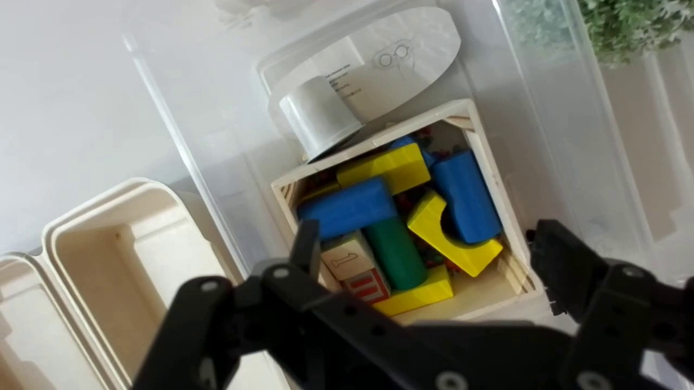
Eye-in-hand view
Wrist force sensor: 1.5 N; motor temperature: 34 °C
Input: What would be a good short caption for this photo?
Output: Gripper above a box of colourful blocks
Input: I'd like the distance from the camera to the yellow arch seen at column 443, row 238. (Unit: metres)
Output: About 0.274 metres.
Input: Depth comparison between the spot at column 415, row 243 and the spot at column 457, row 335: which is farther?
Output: Looks like the spot at column 415, row 243.
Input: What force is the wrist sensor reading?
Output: The wrist force sensor reads 1.5 N.
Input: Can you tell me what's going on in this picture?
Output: A black gripper is over a clear plastic bin holding a small wooden box of colourful toy blocks, a silver cup-like object and an oval piece with printing on it, with a cream divided container and some greenery nearby.
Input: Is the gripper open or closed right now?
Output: It's open.
